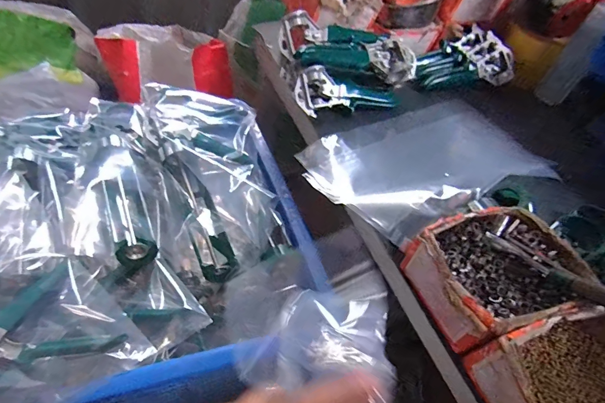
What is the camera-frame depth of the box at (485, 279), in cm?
43.0
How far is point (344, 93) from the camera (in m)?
0.62
